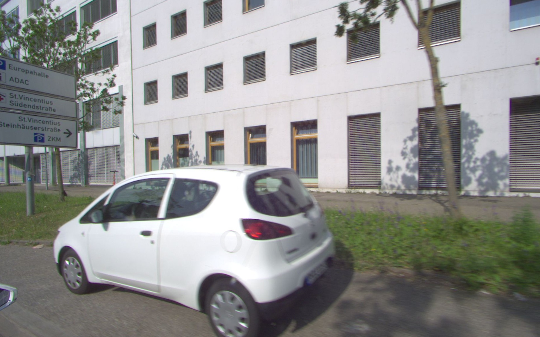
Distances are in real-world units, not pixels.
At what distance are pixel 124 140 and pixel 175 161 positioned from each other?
207 inches

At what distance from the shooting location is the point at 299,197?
3126 mm

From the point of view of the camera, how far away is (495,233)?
14.5 feet

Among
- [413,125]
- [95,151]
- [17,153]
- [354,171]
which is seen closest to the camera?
[413,125]

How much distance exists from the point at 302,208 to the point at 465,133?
9619 millimetres

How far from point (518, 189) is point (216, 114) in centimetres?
1350

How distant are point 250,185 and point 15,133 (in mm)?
9598

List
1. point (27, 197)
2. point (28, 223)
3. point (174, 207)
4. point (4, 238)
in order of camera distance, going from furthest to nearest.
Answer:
point (27, 197), point (28, 223), point (4, 238), point (174, 207)

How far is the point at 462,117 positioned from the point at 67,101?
45.2ft

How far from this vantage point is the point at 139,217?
3569 mm

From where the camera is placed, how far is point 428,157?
10840 millimetres

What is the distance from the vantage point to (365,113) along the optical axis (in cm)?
1185

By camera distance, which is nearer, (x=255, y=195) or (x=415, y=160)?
(x=255, y=195)

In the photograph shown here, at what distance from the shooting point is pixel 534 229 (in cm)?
392

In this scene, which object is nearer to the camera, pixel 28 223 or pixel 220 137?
pixel 28 223

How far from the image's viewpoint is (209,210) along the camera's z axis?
2.61 metres

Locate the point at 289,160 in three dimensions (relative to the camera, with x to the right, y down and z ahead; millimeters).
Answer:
(912, -334, 13733)

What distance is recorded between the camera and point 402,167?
11.1 m

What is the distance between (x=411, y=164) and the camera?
35.9 ft

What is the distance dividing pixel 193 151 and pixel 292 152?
6445 mm

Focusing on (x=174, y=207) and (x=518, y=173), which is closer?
(x=174, y=207)

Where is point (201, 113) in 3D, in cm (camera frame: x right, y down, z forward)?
(-387, -300, 1676)

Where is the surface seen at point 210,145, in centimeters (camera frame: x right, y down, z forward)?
(-336, -126, 1681)
